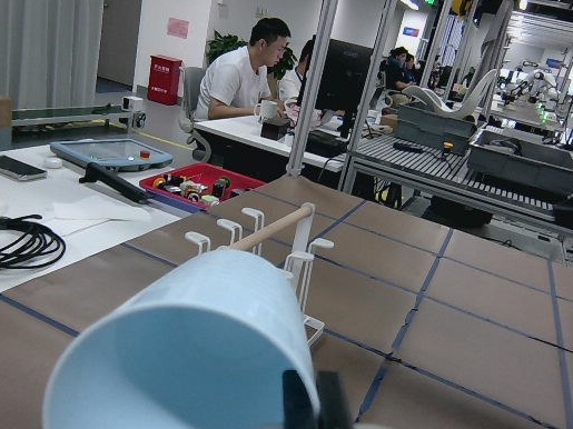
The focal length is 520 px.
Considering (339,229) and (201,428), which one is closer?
(201,428)

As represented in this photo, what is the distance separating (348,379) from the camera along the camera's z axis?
0.657m

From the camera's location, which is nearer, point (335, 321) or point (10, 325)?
point (10, 325)

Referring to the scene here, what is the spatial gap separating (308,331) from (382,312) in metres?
0.159

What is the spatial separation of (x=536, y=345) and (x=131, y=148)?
1200 millimetres

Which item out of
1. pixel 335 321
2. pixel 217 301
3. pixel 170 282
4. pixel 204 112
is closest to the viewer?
pixel 217 301

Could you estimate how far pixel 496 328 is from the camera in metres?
0.876

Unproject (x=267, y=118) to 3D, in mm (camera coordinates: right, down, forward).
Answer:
(-87, -442, 2374)

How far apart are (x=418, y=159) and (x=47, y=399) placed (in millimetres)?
2129

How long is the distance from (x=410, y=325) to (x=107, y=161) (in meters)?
0.938

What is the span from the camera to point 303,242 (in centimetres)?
70.3

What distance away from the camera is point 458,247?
1220 millimetres

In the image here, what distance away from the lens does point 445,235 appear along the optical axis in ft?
4.221

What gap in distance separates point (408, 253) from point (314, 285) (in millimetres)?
317

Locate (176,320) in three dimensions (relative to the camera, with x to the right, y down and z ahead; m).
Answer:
(-0.045, 0.043, 0.209)

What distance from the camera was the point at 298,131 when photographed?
1428mm

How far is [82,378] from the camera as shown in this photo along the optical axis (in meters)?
0.159

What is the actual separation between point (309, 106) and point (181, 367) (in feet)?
4.099

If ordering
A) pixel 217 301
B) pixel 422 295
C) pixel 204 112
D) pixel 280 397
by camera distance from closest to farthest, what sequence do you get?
pixel 217 301 < pixel 280 397 < pixel 422 295 < pixel 204 112

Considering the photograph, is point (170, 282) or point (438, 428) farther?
point (438, 428)

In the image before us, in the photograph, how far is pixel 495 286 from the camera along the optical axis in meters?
1.046

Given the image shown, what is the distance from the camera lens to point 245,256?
200 millimetres

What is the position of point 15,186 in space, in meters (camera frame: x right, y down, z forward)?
(-0.632, -0.066, 1.194)
